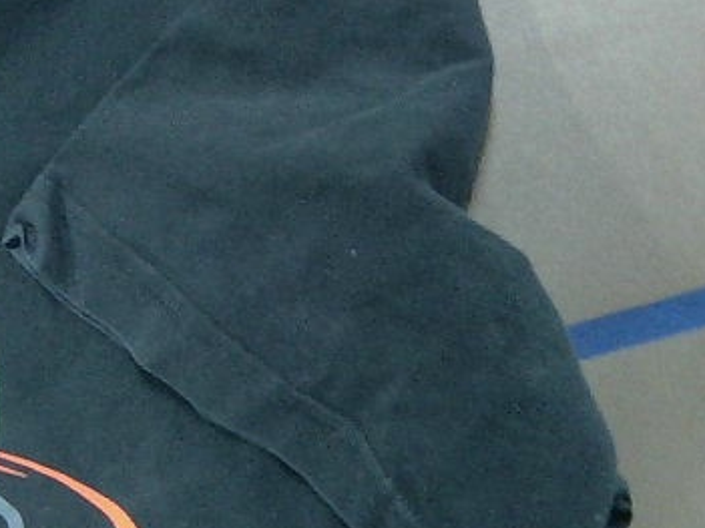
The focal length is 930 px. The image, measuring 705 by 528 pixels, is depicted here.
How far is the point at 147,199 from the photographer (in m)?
0.264

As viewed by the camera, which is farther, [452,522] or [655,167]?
[655,167]

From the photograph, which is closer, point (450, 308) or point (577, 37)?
point (450, 308)

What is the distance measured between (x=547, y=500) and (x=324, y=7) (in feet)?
0.477

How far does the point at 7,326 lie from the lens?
0.912ft

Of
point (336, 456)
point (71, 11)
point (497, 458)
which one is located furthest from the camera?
point (71, 11)

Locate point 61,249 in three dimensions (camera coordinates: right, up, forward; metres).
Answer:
(-0.088, 0.004, 0.273)

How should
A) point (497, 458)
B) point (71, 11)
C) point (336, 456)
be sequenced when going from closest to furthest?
point (497, 458), point (336, 456), point (71, 11)

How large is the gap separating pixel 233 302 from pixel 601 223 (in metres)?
0.099

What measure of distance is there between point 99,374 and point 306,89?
0.103 m

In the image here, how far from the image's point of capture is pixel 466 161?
247 mm

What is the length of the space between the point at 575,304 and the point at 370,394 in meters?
0.060

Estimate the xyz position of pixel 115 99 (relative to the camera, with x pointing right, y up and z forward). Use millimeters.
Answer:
(-71, 49, 276)

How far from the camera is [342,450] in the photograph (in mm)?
242

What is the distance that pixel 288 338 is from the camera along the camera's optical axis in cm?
24.4

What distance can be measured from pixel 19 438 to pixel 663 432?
0.183 m

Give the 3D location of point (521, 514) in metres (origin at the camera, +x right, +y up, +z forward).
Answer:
(0.039, -0.058, 0.216)

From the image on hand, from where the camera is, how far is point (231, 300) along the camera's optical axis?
9.88 inches

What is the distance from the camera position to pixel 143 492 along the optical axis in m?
0.264

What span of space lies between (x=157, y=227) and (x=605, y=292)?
123 mm

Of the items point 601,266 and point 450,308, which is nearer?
point 450,308

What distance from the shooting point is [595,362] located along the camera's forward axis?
9.79 inches

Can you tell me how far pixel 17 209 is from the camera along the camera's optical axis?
0.278 meters
